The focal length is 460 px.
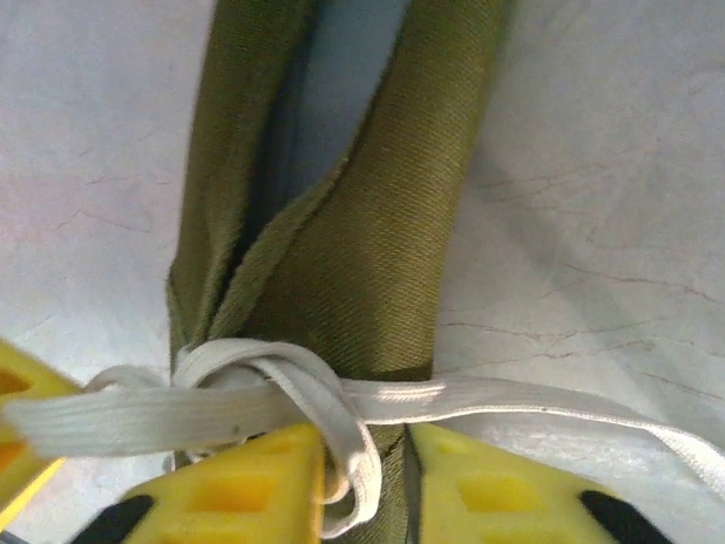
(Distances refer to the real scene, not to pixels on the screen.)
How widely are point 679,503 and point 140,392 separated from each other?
13.3 centimetres

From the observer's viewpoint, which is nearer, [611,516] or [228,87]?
[611,516]

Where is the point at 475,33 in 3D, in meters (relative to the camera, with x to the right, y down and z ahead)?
(0.026, -0.054, 0.105)

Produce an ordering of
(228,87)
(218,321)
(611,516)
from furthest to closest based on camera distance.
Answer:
1. (228,87)
2. (218,321)
3. (611,516)

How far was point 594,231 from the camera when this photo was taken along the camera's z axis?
0.121 metres

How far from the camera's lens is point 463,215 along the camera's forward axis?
0.453ft

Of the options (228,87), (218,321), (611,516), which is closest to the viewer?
(611,516)

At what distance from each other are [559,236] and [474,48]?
5.4 centimetres

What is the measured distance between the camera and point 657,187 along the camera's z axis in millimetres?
112

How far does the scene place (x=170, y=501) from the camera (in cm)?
6.3

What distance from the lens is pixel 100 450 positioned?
0.234ft

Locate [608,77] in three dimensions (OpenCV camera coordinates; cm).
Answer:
(6.1, -4.8, 11.4)

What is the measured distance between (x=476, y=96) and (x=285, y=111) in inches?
2.04

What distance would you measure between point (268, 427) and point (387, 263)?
0.135ft

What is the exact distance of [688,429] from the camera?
11.6 centimetres

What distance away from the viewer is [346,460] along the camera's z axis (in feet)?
0.288

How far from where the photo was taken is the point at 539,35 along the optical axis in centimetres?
12.1

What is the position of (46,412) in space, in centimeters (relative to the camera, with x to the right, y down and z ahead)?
(-5.1, 2.2, 7.2)

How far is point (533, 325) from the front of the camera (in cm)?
13.2

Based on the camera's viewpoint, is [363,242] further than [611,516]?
Yes

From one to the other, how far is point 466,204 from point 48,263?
255 mm

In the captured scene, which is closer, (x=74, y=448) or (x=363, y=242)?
(x=74, y=448)

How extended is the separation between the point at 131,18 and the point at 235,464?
0.210 meters
